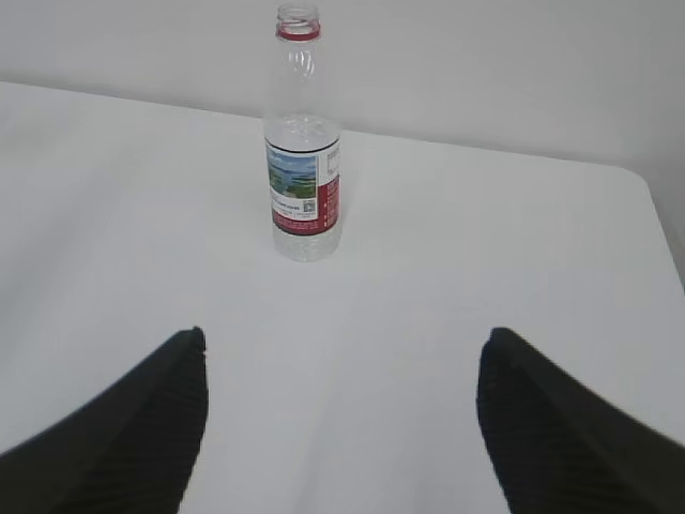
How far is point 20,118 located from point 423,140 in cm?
51.5

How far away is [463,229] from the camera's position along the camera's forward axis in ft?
1.779

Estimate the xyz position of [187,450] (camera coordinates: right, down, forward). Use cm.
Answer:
(-3.1, 4.1, 10.3)

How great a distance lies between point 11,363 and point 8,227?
0.175 m

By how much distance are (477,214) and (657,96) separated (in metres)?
0.246

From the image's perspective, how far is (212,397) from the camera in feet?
1.284

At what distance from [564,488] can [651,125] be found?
64.3cm

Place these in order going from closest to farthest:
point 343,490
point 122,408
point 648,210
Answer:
1. point 122,408
2. point 343,490
3. point 648,210

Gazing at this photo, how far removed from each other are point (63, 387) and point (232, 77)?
44.0 cm

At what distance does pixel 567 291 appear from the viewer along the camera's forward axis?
0.480 meters

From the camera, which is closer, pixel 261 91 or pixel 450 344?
pixel 450 344

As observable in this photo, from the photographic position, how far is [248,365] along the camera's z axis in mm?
413

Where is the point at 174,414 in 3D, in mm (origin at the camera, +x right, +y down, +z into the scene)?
(-31, 32, 97)

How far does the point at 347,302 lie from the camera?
465 millimetres

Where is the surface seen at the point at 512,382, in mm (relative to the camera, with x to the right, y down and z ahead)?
(31, 27, 99)

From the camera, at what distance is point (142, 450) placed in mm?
84

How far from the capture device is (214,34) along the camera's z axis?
2.144ft

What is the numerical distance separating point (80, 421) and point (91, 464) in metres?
0.012

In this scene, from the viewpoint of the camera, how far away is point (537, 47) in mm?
581

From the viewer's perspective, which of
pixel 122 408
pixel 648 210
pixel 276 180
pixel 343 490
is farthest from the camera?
pixel 648 210

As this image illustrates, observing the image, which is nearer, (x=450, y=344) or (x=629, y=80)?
(x=450, y=344)

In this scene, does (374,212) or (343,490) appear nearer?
(343,490)

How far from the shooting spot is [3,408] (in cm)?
38.1
